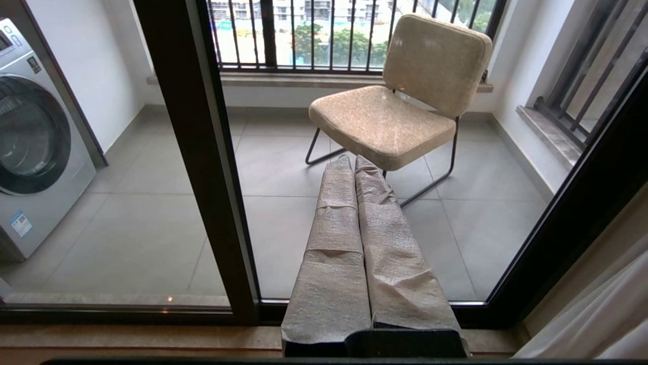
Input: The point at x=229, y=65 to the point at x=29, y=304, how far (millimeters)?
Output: roughly 1571 millimeters
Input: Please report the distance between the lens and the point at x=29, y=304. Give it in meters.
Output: roughly 1.189 meters
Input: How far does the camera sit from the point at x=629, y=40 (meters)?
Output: roughly 1.289 meters
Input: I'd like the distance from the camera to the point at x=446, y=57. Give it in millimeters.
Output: roughly 1431 millimeters
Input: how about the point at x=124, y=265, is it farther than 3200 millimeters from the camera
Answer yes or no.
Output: no
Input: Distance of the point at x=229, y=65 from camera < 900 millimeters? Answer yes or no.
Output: no
